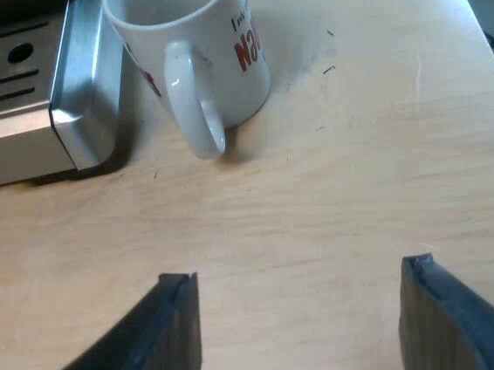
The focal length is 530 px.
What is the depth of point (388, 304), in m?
0.282
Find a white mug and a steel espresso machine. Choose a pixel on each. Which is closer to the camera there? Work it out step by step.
White mug: pixel (183, 21), depth ≈ 29.2 cm
Steel espresso machine: pixel (61, 48), depth ≈ 36.2 cm
Depths: 29.2 < 36.2
Answer: white mug
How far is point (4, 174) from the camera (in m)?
0.354
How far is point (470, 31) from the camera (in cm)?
37.7
